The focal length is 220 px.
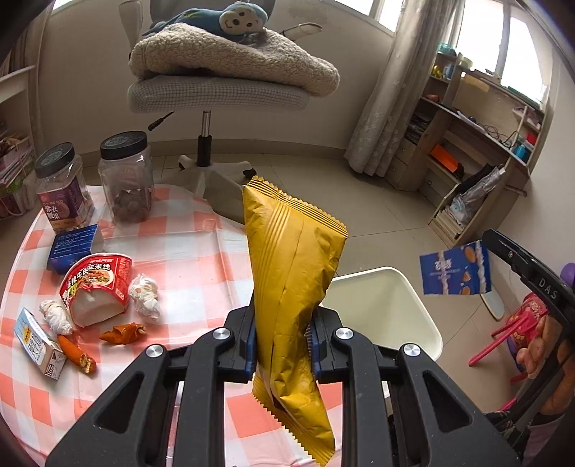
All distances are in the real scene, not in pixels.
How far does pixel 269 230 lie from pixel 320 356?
0.05m

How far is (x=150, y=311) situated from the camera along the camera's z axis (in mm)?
240

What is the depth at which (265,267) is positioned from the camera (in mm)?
87

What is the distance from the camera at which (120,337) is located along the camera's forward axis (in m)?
0.21

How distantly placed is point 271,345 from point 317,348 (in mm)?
18

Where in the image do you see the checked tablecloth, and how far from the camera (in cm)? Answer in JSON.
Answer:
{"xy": [187, 259], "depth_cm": 34.2}

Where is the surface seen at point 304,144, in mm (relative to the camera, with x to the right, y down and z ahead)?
(143, -616, 1371)

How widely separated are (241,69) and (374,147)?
43.10 inches

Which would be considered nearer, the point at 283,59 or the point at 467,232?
the point at 283,59

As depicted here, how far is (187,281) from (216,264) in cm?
5.6

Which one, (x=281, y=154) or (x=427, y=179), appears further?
(x=427, y=179)

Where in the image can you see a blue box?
[74,246]

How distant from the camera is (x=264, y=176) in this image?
1.11 meters

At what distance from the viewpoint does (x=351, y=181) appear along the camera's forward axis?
1312 millimetres

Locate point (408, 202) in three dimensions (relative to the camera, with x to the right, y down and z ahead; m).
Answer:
(0.875, -0.252, 1.360)

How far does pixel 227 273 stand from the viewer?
339mm

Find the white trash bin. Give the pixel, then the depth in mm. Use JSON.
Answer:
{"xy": [381, 309], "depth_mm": 474}

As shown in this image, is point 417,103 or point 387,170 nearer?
point 417,103

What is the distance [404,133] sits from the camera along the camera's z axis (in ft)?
3.98

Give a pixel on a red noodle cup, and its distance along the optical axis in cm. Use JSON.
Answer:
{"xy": [95, 287], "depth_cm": 20.1}

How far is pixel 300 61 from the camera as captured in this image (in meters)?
0.42

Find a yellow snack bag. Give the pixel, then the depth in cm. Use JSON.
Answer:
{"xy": [295, 287], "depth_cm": 8.4}

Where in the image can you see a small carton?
[38,341]
